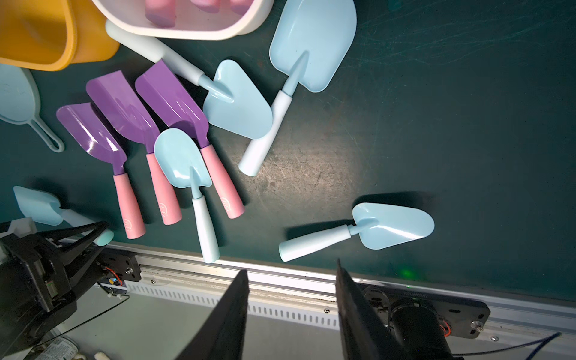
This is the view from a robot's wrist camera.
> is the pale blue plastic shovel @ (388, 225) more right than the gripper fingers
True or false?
true
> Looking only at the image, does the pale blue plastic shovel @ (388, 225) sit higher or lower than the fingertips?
higher
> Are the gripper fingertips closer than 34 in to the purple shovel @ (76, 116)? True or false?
true
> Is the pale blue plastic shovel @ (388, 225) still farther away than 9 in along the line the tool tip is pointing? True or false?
false
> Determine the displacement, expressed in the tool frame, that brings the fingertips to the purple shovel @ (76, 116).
left by 11.4 in, up by 1.0 in, forward by 8.2 in
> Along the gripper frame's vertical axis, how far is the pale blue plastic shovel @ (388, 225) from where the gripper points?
down by 3.4 in
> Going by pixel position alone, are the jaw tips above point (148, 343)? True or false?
true
